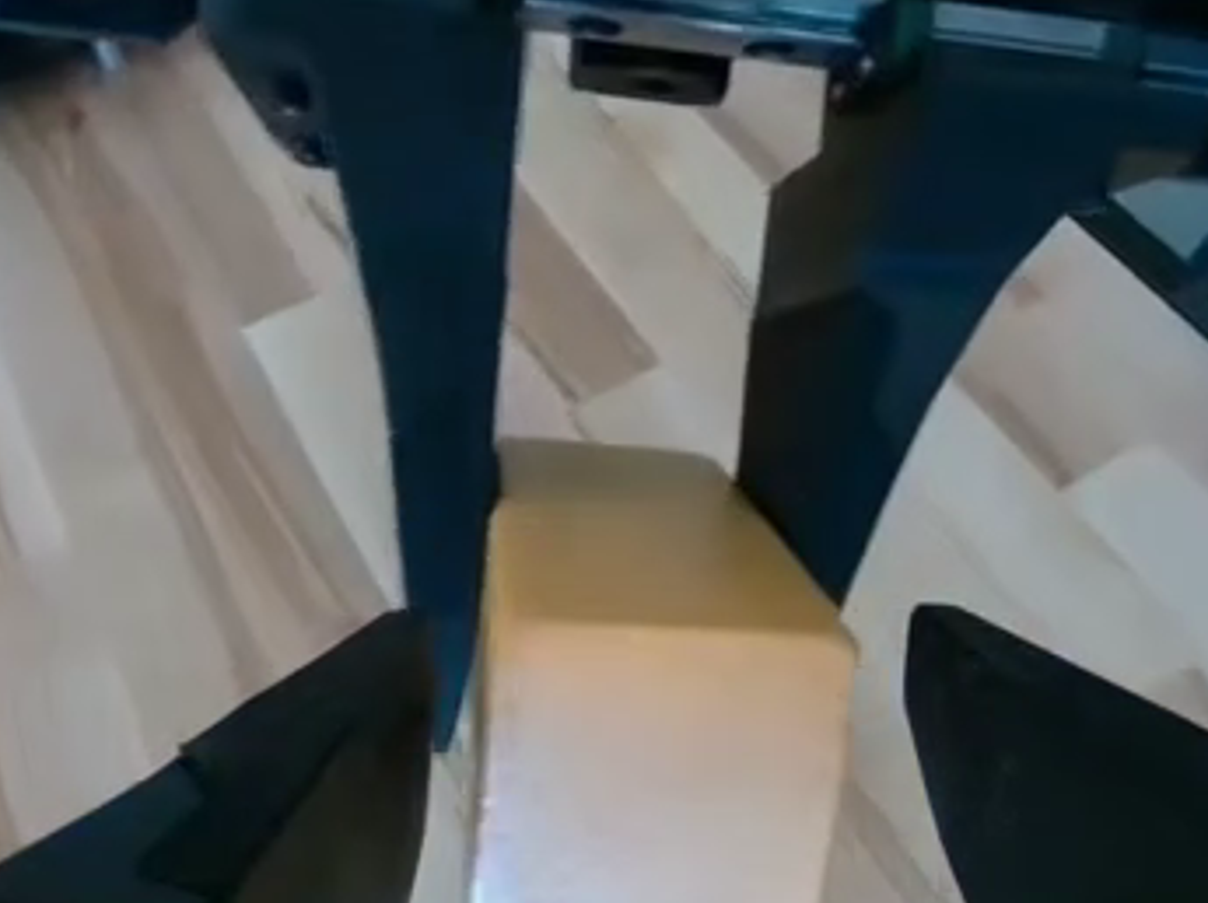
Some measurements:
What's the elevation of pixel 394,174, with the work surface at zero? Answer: 27.2 centimetres.
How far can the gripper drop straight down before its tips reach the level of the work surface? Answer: 24.6 centimetres.
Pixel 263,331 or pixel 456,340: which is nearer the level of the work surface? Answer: Pixel 263,331.
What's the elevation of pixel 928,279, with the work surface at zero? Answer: 25.1 centimetres.
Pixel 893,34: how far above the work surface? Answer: 27.1 centimetres.
